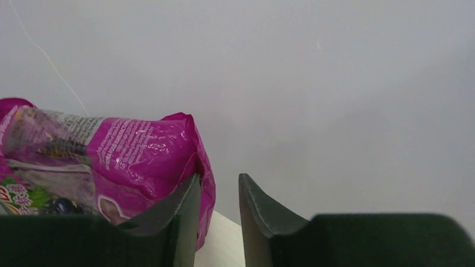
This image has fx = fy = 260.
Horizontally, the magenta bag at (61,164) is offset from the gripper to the left.
